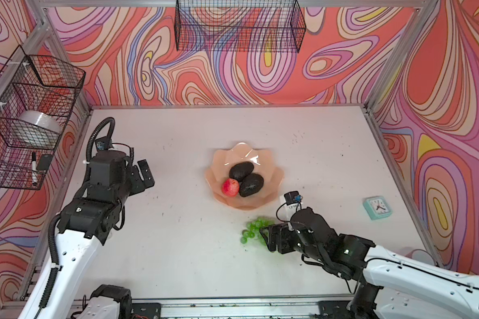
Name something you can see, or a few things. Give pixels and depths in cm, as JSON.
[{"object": "silver tape roll", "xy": [42, 118], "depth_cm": 74.9}]
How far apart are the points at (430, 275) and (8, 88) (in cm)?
98.1
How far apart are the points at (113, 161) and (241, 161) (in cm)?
55.2
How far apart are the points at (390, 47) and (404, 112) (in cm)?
24.3
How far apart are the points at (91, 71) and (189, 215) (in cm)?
66.3
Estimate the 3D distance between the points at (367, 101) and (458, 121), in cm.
46.0
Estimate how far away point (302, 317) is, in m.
0.765
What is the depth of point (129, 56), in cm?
109.5
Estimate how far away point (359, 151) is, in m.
1.100
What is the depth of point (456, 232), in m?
0.842
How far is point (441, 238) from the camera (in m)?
0.895
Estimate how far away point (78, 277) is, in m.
0.461
